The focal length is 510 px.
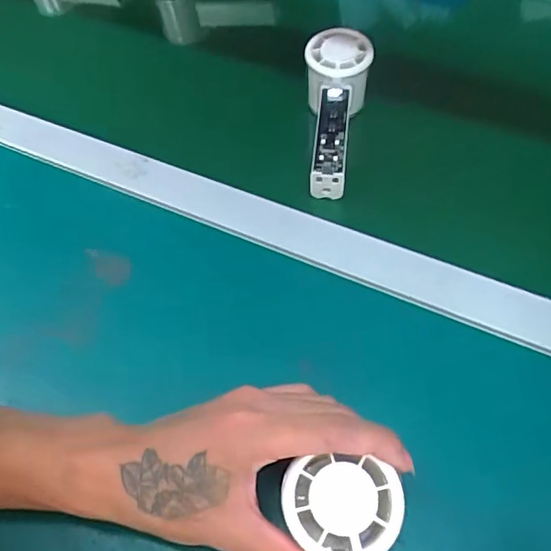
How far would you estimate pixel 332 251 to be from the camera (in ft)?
1.285

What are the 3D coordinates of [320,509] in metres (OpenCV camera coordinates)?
(0.021, 0.110, 0.240)

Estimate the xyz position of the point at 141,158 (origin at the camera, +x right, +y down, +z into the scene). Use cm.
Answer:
(-11.7, -10.2, 44.9)

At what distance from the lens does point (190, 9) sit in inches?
24.92

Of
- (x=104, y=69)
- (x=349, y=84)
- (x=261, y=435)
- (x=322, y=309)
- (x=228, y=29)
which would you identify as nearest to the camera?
(x=261, y=435)

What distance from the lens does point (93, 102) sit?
0.857 meters

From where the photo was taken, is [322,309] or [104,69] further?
[104,69]

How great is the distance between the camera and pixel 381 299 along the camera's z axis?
0.375 metres

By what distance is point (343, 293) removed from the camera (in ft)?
1.250

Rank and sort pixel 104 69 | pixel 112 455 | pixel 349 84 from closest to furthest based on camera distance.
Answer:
pixel 112 455, pixel 349 84, pixel 104 69

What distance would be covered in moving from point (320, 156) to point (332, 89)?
69 millimetres

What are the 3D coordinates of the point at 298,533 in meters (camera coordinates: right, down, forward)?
(0.011, 0.121, 0.239)

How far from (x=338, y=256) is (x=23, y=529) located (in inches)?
10.60

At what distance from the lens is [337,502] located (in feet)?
0.792

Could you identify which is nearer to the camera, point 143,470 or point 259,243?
point 143,470

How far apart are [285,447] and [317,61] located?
12.89 inches

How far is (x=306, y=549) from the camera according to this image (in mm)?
236

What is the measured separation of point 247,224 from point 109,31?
511mm

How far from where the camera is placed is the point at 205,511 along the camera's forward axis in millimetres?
245

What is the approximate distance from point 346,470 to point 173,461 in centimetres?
8.4

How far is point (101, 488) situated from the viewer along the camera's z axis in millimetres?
257

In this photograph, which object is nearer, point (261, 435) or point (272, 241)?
point (261, 435)

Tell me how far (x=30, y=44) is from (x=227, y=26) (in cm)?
51.6
